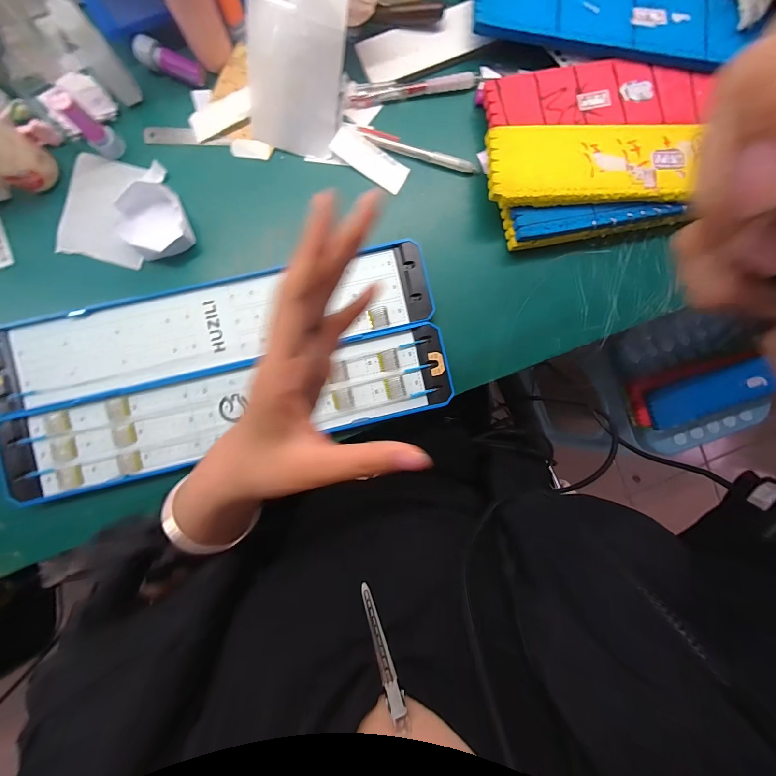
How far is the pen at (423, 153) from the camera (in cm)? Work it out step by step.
Opposite edges: (355, 128), (479, 170)
Real size across the view ~ 13.7 cm
Size in the image = sqrt((479 - 355)**2 + (170 - 128)**2) = 131 px
Focal length ~ 340 px
Depth = focal length * real size / size in the image = 340 * 13.7 / 131 = 35.6 cm
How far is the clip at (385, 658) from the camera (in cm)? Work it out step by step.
Opposite edges: (366, 583), (402, 734)
Real size across the view ~ 9.5 cm
Size in the image = sqrt((402 - 366)**2 + (734 - 583)**2) = 155 px
Depth = focal length * real size / size in the image = 340 * 9.5 / 155 = 20.8 cm
